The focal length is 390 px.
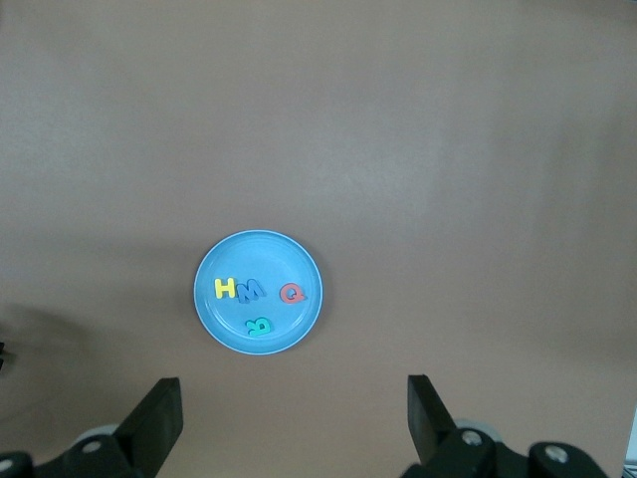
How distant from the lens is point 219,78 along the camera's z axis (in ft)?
1.914

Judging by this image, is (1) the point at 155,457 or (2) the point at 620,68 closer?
(1) the point at 155,457

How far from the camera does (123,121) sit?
582 millimetres

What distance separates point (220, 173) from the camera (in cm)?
59.8

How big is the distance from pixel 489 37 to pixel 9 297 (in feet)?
2.809

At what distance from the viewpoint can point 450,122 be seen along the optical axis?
0.609 meters

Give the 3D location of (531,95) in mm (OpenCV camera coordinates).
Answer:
(338, -233, 611)

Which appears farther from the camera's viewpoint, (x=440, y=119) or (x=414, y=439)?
(x=440, y=119)

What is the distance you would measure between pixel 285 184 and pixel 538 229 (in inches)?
16.68

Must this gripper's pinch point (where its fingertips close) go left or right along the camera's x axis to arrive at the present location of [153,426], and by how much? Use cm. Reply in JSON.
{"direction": "left", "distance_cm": 4.3}

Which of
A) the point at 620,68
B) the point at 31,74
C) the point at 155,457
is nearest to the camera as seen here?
the point at 155,457

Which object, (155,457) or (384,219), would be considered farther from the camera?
(384,219)

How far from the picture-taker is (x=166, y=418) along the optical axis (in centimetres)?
13.4

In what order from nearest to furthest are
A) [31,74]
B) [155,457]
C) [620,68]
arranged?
[155,457] → [31,74] → [620,68]

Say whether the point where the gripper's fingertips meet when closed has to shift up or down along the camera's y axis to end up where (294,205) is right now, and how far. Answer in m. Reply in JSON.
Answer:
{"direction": "up", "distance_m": 0.115}

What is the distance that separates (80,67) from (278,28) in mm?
302

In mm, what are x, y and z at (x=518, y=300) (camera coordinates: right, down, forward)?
(332, 100, 643)

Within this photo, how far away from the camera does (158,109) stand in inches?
22.96

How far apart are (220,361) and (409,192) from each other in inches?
16.18

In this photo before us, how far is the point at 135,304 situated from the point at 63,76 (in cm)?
36.1

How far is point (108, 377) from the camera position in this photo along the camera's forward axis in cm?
61.9

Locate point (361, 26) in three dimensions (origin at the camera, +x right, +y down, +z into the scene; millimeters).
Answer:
(63, -329, 587)

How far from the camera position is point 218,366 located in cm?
62.7

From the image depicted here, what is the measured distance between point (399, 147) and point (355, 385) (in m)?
0.397

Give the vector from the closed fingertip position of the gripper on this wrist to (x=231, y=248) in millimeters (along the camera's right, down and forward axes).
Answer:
(-128, -48, 435)

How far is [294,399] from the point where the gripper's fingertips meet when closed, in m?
0.520

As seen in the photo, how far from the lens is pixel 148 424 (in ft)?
0.391
